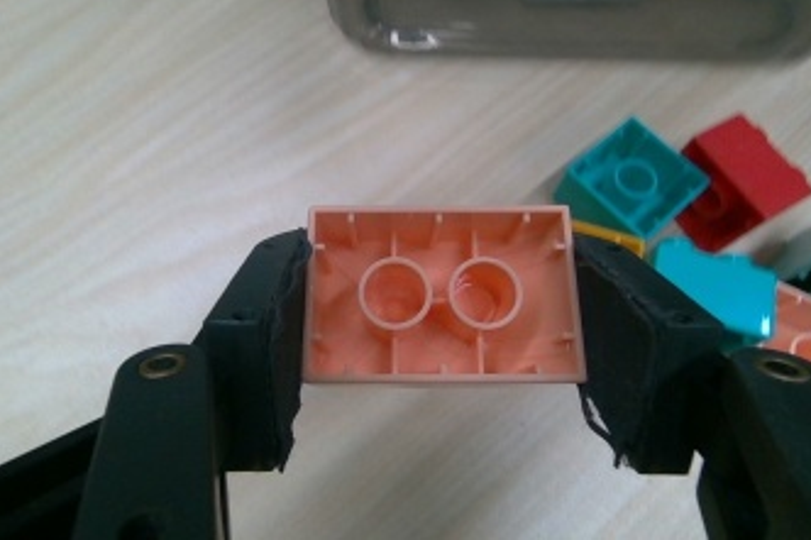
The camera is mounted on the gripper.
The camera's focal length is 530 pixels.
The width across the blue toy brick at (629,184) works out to 32 millimetres.
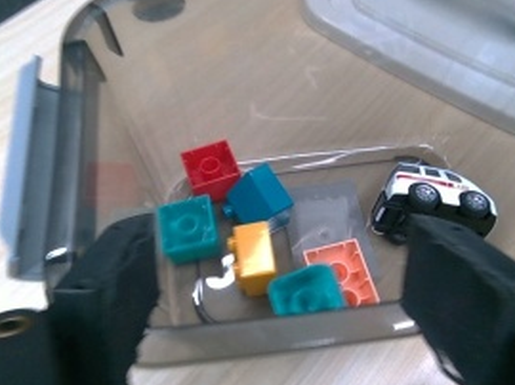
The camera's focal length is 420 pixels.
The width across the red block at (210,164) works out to 32 millimetres.
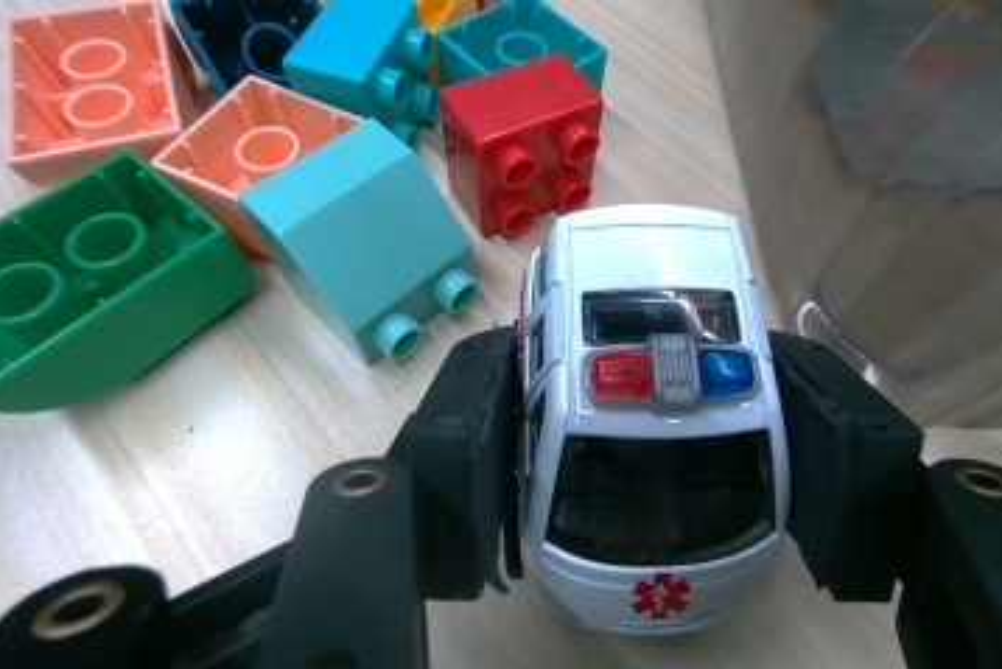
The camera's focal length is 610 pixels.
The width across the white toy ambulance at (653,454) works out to 34 millimetres.
